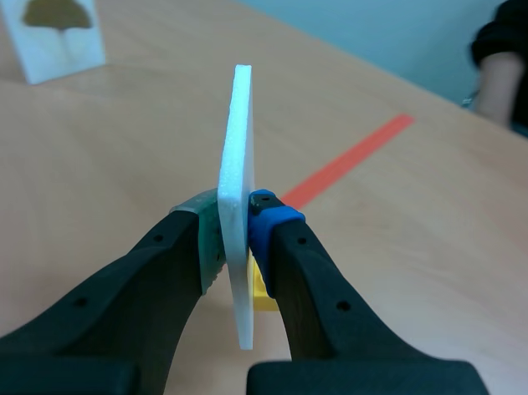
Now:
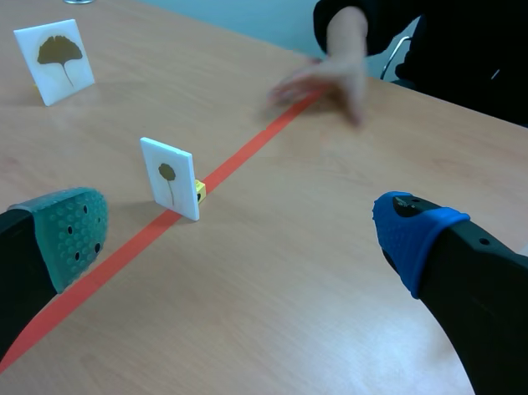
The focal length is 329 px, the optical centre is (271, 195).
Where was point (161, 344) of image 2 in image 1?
out of view
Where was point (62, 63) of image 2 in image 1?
[60, 30]
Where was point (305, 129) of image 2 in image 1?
[382, 180]
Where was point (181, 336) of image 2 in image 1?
out of view
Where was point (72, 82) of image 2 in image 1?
[72, 57]
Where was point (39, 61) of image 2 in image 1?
[26, 21]
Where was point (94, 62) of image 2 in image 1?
[116, 39]
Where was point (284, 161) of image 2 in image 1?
[345, 231]
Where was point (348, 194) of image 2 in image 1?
[448, 314]
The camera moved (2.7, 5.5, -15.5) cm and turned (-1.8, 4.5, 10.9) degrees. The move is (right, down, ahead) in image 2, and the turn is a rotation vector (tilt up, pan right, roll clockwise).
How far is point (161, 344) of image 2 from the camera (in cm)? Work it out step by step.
Match in image 1: out of view, so can't triangulate
Estimated depth ≈ 26.6 cm
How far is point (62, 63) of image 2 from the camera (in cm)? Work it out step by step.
Match in image 1: (60, 30)
Lens distortion: small
Without the rotation = (60, 30) rotated by (1.8, -4.5, -10.9) degrees = (-13, 55)
Shift in x = -13 - 62 = -75 px
Pixels from centre = -13 - 271 = -284 px
Depth = (focal length * move right - pixels from centre * move ahead) / shift = (329 * 2.7 - (-284) * (-15.5)) / (-75) = (888.3 - 4402) / (-75) = -3513.7 / (-75) = 46.8 cm
